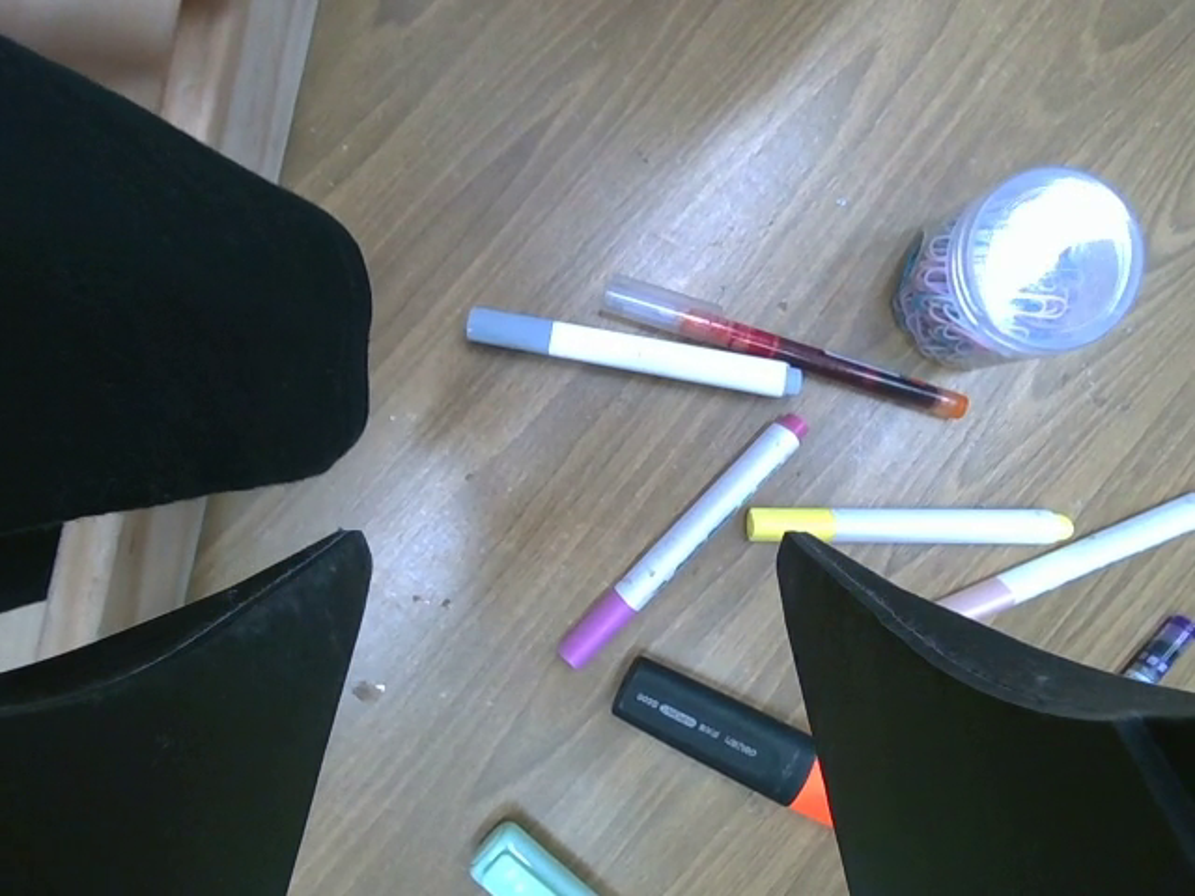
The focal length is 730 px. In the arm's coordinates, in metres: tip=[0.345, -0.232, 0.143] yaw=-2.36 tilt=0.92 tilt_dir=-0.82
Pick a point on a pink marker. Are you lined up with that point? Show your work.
Pink marker: pixel (781, 437)
Where the gripper would land if lowered vertically: (572, 521)
Gap right in the picture: about 0.076 m
Gap up in the picture: about 0.031 m
Picture right, in the arm's axes = (cos(yaw), sin(yaw)) = (cos(-2.36), sin(-2.36)) = (-0.710, -0.704)
Picture up, in the arm's axes = (-sin(yaw), cos(yaw)) = (0.704, -0.710)
Move = gap right * picture right + gap up * picture up = 0.076 * (-0.710, -0.704) + 0.031 * (0.704, -0.710) = (-0.032, -0.076) m
Target = tip + move = (0.345, -0.232) + (-0.032, -0.076) = (0.313, -0.308) m
Distance to move = sqrt((-0.032)^2 + (-0.076)^2) = 0.082 m
Lined up (within 0.02 m)? 0.082 >= 0.02, so no
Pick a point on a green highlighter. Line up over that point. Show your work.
Green highlighter: pixel (512, 867)
Where the gripper would land if lowered vertically: (572, 521)
Gap right in the picture: about -0.020 m
Gap up in the picture: about -0.121 m
Picture right, in the arm's axes = (cos(yaw), sin(yaw)) = (cos(-2.36), sin(-2.36)) = (-0.710, -0.704)
Picture up, in the arm's axes = (-sin(yaw), cos(yaw)) = (0.704, -0.710)
Move = gap right * picture right + gap up * picture up = -0.020 * (-0.710, -0.704) + (-0.121) * (0.704, -0.710) = (-0.071, 0.100) m
Target = tip + move = (0.345, -0.232) + (-0.071, 0.100) = (0.274, -0.132) m
Distance to move = sqrt((-0.071)^2 + 0.100^2) = 0.123 m
Lined up before moving (within 0.02 m)? 0.123 >= 0.02, so no
